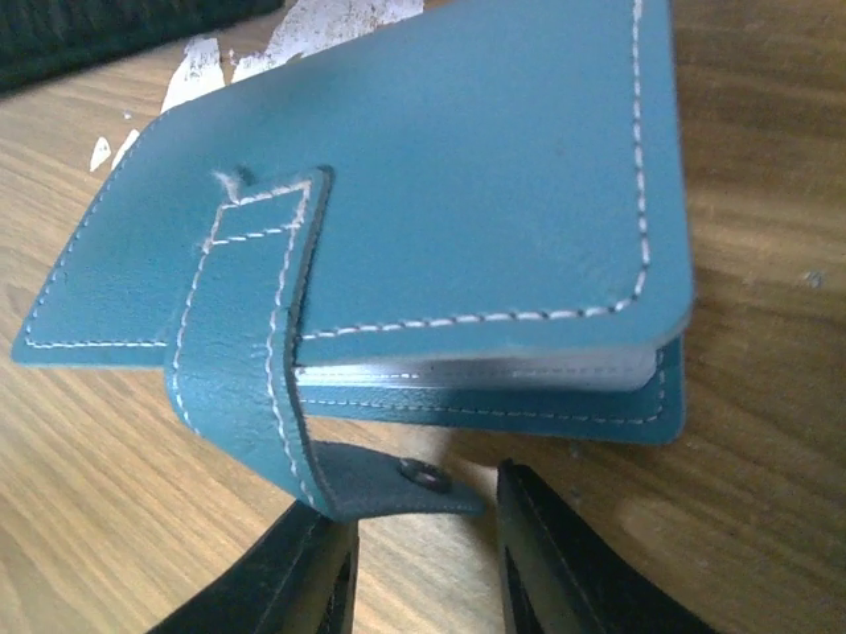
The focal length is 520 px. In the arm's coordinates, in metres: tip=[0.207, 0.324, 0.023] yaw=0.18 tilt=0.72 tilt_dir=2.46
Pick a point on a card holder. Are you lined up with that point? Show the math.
Card holder: pixel (421, 223)
Going straight down, the gripper lands at: (427, 496)
Error right in the picture ≈ 0.018 m
Error up in the picture ≈ 0.042 m
Picture right, in the arm's axes = (cos(yaw), sin(yaw)) = (cos(0.18), sin(0.18)) = (0.984, 0.179)
Picture up, in the arm's axes = (-sin(yaw), cos(yaw)) = (-0.179, 0.984)
Move = error right · picture right + error up · picture up = 0.018 · (0.984, 0.179) + 0.042 · (-0.179, 0.984) = (0.010, 0.045) m
Target = tip + move = (0.207, 0.324) + (0.010, 0.045) = (0.217, 0.369) m
Length of the move = √(0.010² + 0.045²) = 0.046 m
Lined up (within 0.02 m)? 0.046 ≥ 0.02, so no
